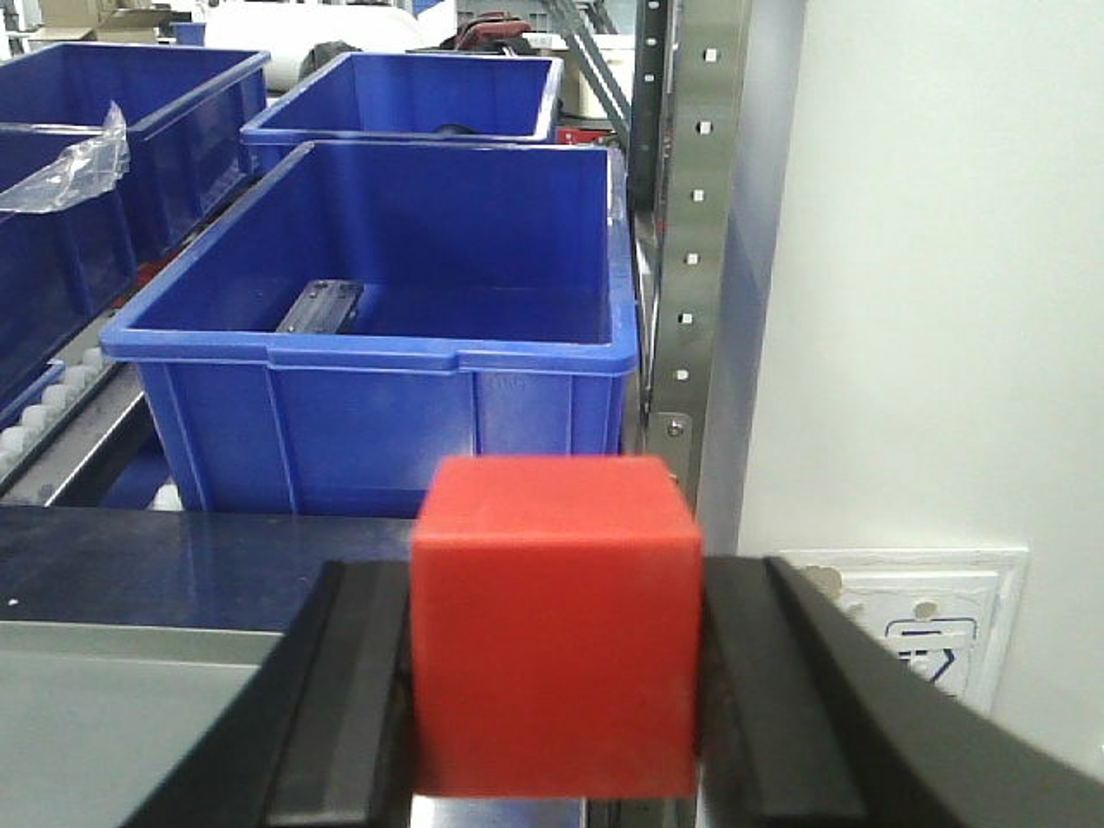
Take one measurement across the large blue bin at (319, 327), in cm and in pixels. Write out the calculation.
Physical span ~ 34.4 cm
Endpoints: (109, 325), (635, 332)
Apparent span = sqrt((635 - 109)**2 + (332 - 325)**2) = 526 px
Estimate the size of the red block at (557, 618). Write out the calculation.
Physical span ~ 4.3 cm
Endpoints: (557, 457), (557, 796)
Apparent span = 796 - 457 = 339 px
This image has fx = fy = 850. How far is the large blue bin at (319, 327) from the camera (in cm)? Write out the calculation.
Depth = focal length * physical span / apparent span = 850 * 34.4 / 526 = 55.6 cm
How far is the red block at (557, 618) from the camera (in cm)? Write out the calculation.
Depth = focal length * physical span / apparent span = 850 * 4.3 / 339 = 10.8 cm
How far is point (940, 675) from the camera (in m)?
0.85
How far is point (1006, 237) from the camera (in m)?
0.70
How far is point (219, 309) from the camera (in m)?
0.68
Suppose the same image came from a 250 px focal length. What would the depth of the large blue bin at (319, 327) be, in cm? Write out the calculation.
Depth = focal length * physical span / apparent span = 250 * 34.4 / 526 = 16.3 cm
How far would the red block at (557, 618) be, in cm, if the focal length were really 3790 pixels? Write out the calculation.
Depth = focal length * physical span / apparent span = 3790 * 4.3 / 339 = 48.1 cm
